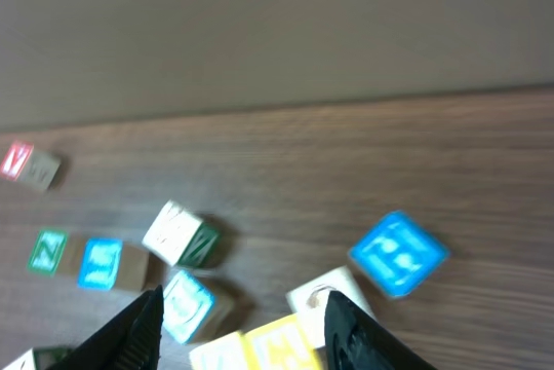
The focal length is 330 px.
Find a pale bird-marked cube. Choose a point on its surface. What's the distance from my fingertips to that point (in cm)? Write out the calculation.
Where the fingertips would meet: at (243, 306), depth ≈ 9.5 cm
Pale bird-marked cube: at (29, 165), depth ≈ 28.2 cm
Forward = object depth − fingertip depth = 28.2 − 9.5 = 18.7 cm
Right of the fingertips ≈ -18.3 cm
Down from the fingertips ≈ -5.0 cm
Distance = √(forward² + right² + down²) = √(18.7² + (-18.3)² + (-5.0)²) = 26.6 cm
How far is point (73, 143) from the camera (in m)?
0.312
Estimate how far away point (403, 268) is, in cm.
15.6
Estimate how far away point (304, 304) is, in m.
0.166
